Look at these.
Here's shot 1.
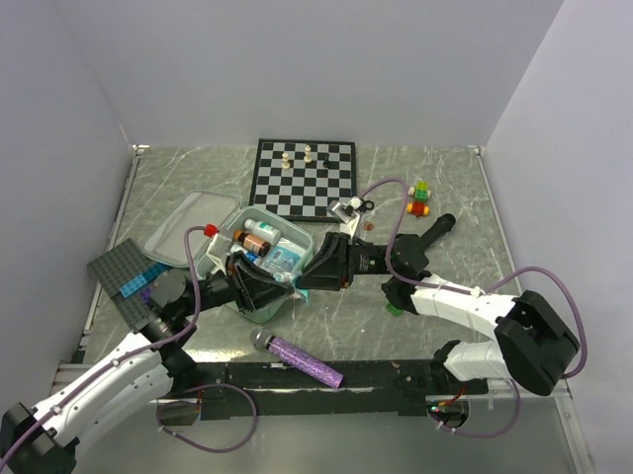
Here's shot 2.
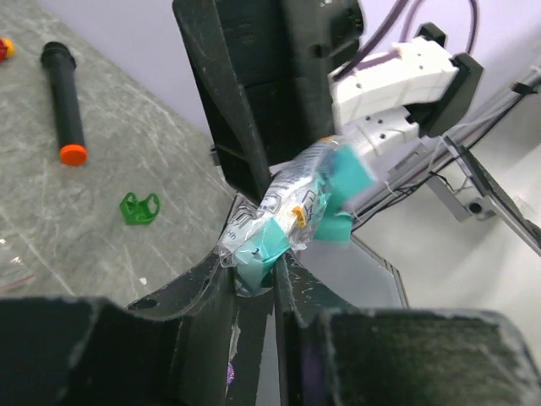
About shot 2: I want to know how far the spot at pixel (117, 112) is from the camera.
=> Around 59.6 centimetres.
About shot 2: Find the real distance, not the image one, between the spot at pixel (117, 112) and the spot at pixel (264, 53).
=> Around 51.4 centimetres.
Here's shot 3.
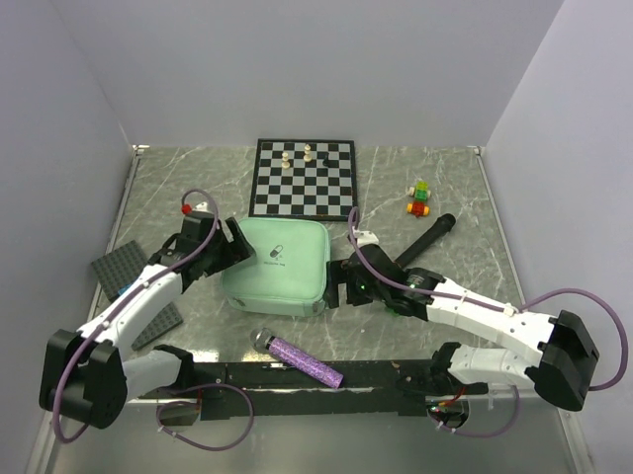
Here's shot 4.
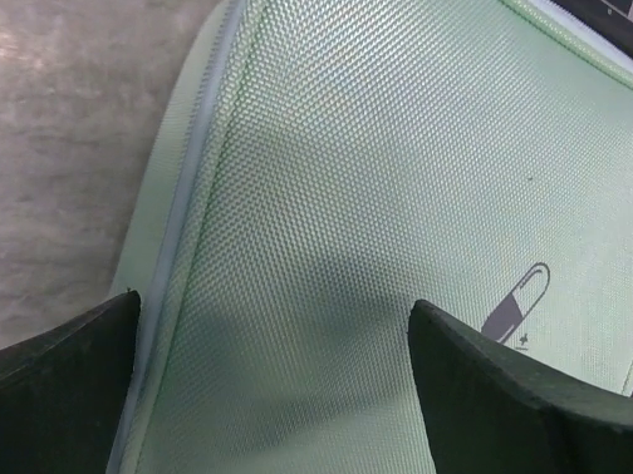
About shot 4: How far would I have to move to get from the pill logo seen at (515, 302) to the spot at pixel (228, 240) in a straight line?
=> Around 12.1 centimetres.
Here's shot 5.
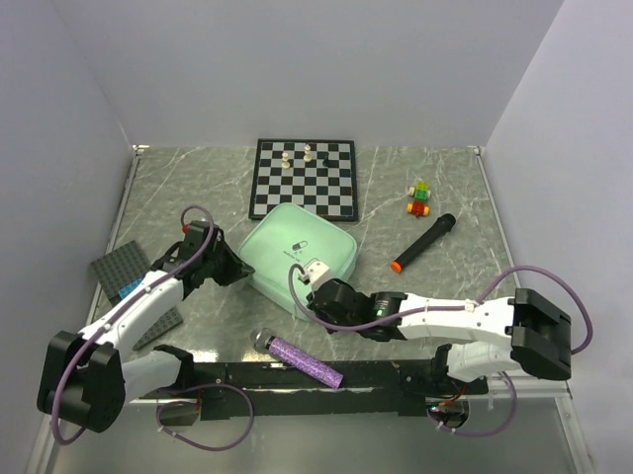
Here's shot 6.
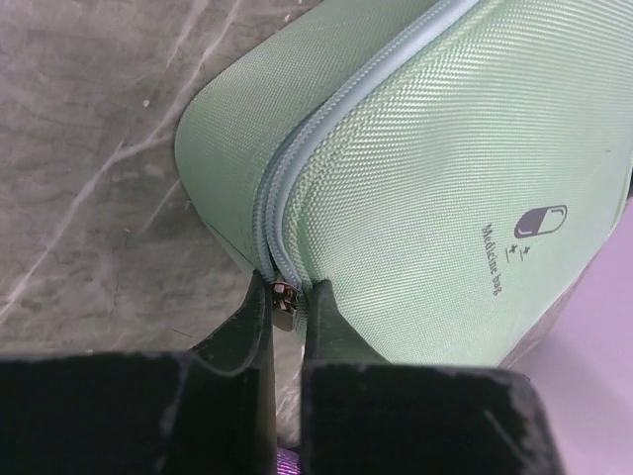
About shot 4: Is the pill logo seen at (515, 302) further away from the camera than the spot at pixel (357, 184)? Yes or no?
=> Yes.
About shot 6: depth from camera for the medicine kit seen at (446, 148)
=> Around 13.6 centimetres.
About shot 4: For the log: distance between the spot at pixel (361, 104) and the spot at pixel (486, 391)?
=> Around 8.6 centimetres.
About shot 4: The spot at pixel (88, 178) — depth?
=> Around 19.8 centimetres.
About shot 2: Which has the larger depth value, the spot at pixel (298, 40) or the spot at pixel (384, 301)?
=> The spot at pixel (384, 301).
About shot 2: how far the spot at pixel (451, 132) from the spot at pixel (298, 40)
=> Around 63.7 centimetres.
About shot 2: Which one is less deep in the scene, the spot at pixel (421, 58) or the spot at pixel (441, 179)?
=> The spot at pixel (421, 58).
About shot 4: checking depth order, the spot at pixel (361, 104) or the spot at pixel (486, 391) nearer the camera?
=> The spot at pixel (486, 391).
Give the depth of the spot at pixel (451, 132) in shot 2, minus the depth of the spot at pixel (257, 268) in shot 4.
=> 54.3 centimetres.
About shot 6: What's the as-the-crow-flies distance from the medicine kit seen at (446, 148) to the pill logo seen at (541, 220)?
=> Around 8.4 centimetres.
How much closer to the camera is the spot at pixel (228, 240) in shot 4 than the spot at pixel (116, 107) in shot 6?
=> 2.2 centimetres.
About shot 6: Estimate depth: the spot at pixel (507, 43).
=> Around 13.0 centimetres.
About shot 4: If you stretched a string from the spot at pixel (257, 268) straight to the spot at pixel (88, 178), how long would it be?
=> Around 10.3 centimetres.
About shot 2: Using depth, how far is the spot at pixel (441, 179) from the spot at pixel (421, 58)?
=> Around 49.9 centimetres.
